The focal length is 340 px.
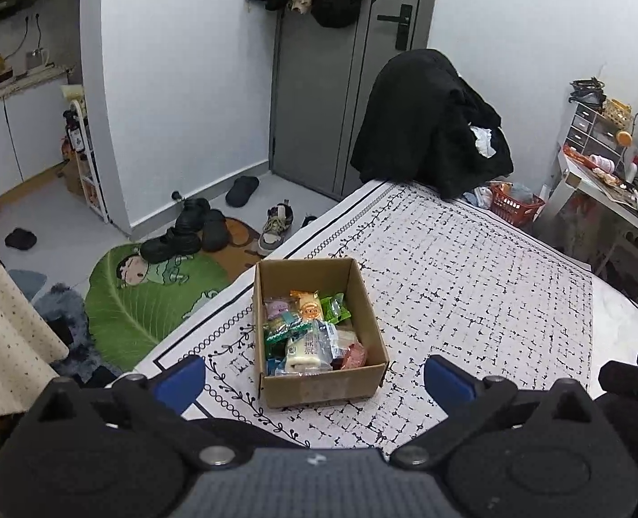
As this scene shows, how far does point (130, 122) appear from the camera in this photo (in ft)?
3.641

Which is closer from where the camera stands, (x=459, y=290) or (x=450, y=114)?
(x=459, y=290)

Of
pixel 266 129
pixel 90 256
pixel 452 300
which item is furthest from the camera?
pixel 266 129

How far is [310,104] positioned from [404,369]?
4.880 ft

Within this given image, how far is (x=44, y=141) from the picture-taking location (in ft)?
5.325

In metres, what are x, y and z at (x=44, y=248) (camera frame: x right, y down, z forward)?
(-1.371, -0.074, 1.252)

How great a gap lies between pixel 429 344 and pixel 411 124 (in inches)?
23.46

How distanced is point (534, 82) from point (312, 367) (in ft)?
4.180

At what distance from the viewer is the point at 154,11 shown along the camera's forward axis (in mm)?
908

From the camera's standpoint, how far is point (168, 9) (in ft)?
3.107

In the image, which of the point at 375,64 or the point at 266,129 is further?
the point at 266,129

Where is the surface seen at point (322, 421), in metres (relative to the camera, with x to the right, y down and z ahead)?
(0.005, 0.222, 0.421)

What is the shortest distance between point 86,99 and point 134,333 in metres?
0.997

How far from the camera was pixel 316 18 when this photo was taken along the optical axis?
1219 millimetres

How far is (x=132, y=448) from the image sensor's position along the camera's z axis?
0.173 feet

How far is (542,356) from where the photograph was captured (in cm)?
50.0

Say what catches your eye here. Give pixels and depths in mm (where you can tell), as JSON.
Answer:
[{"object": "green leaf mat", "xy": [148, 302], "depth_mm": 1105}, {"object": "open cardboard box", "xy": [321, 384], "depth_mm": 388}, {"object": "cluttered desk", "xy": [623, 180]}]

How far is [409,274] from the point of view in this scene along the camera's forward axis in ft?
2.168
